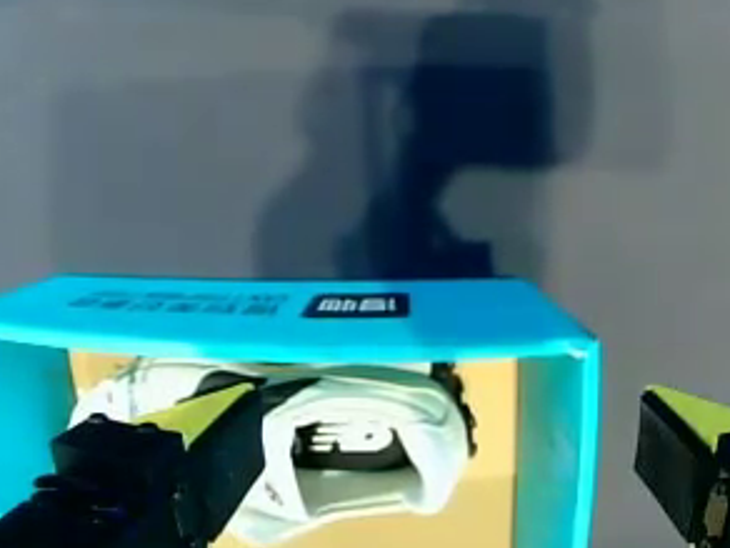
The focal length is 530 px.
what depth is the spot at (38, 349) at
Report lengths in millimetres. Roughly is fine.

353 mm

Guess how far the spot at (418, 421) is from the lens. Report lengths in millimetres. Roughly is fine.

276 mm

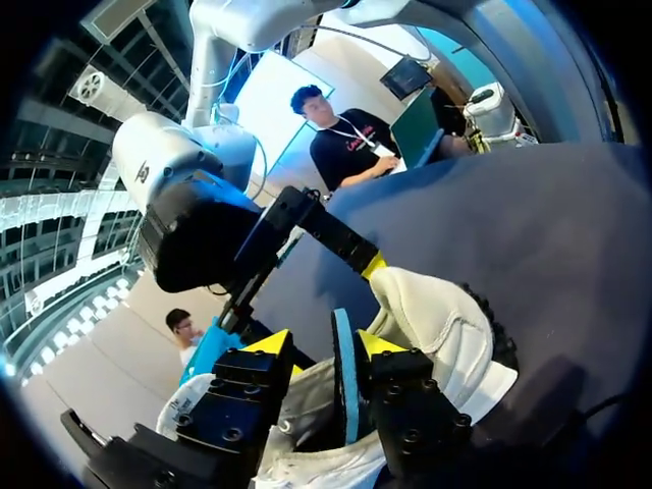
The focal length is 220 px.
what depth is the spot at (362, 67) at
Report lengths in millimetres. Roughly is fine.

1859 mm

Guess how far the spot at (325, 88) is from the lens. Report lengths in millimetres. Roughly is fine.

1287 mm

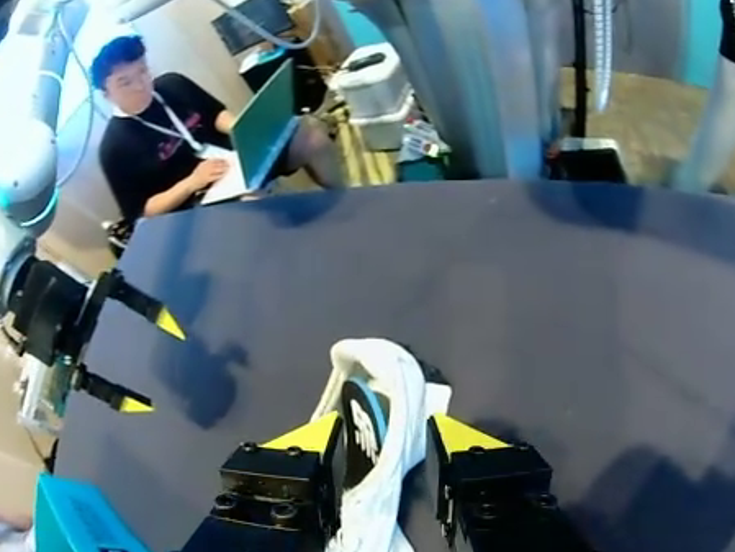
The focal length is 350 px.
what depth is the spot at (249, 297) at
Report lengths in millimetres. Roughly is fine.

487 mm

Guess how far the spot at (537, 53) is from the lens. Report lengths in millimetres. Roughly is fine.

510 mm

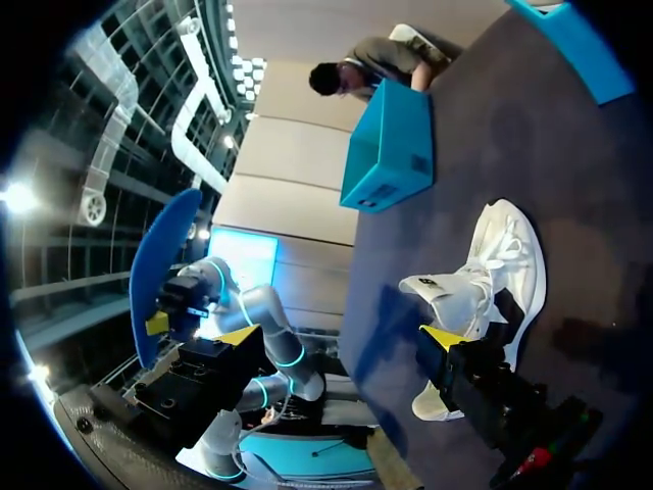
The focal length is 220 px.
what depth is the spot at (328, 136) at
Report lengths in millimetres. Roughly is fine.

2262 mm

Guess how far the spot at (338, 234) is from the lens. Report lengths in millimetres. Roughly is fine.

2111 mm

